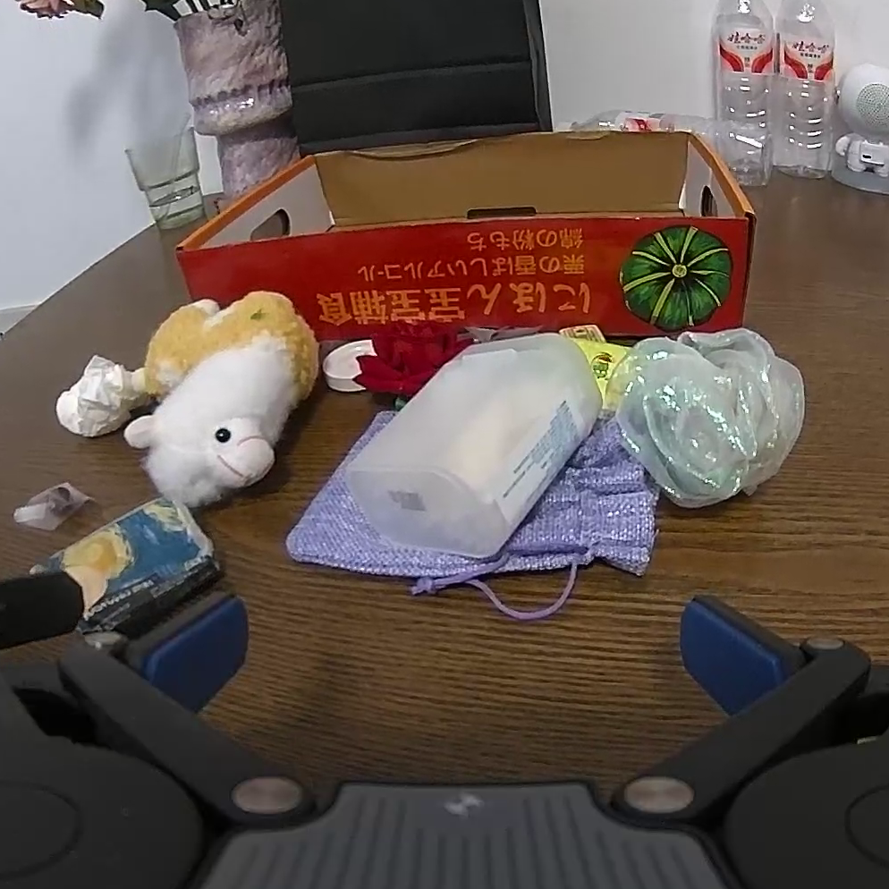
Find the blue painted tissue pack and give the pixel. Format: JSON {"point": [143, 559]}
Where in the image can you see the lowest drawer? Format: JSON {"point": null}
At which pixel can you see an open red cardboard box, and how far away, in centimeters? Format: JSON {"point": [465, 286], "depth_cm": 35.9}
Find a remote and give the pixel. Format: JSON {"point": null}
